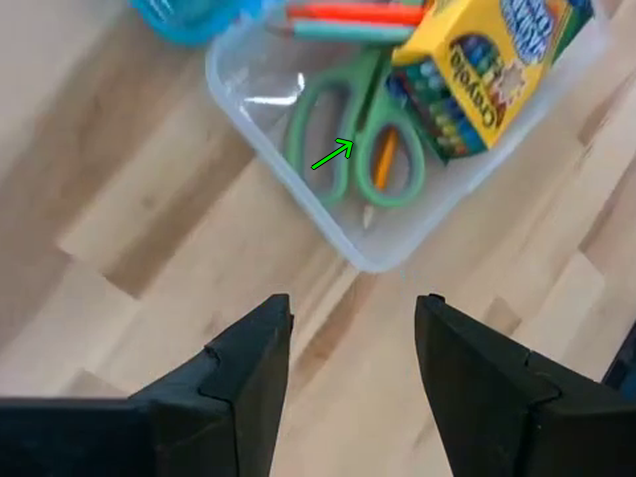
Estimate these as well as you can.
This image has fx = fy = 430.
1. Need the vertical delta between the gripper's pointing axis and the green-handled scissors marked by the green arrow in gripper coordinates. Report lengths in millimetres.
26 millimetres up.
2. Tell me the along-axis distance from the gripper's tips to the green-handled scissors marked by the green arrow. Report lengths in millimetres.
140 millimetres.
